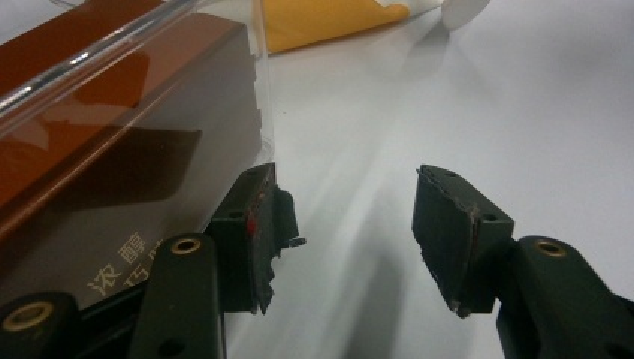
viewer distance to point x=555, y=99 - 0.18m.
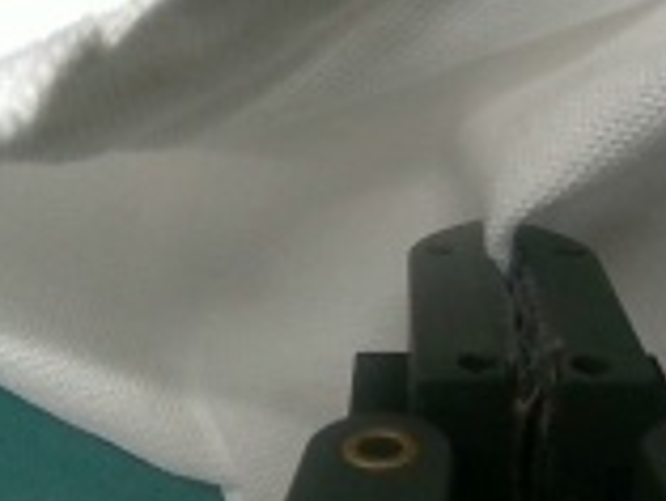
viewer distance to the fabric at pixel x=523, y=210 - 0.11m.
